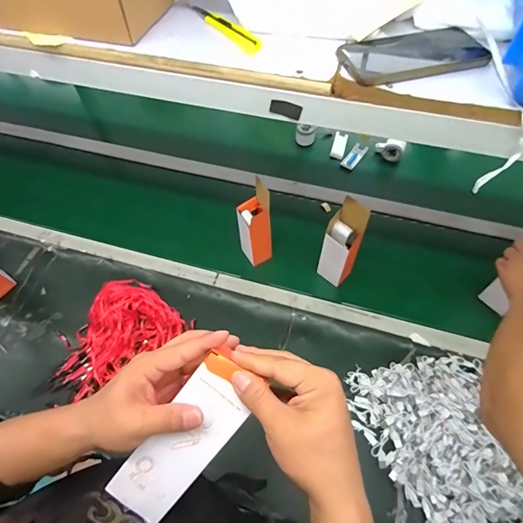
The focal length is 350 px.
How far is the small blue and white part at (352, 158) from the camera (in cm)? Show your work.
Endpoints: (366, 146), (346, 169)
Real span ≈ 9.1 cm
Span in the image = √((366 - 346)² + (169 - 146)²) = 30 px
Distance from the camera = focal length × real span / span in the image = 350 × 9.1 / 30 = 106.2 cm
